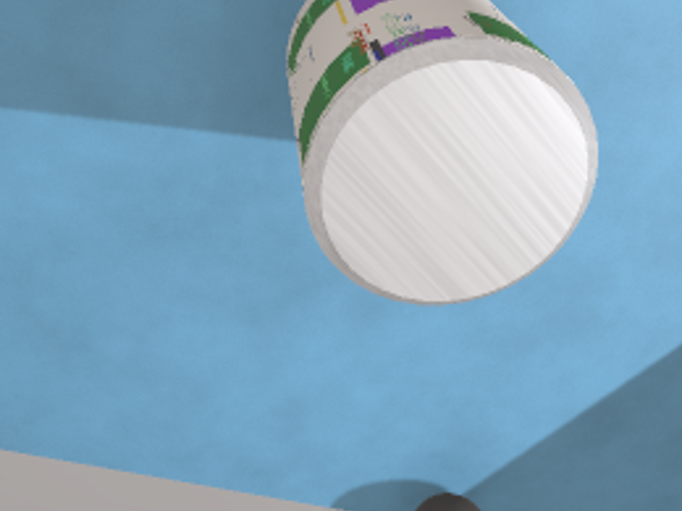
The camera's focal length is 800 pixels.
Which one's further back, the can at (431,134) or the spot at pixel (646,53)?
spot at pixel (646,53)
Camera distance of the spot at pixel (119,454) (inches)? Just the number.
15
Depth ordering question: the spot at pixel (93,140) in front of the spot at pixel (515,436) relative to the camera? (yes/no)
Yes
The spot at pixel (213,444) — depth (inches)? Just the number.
15
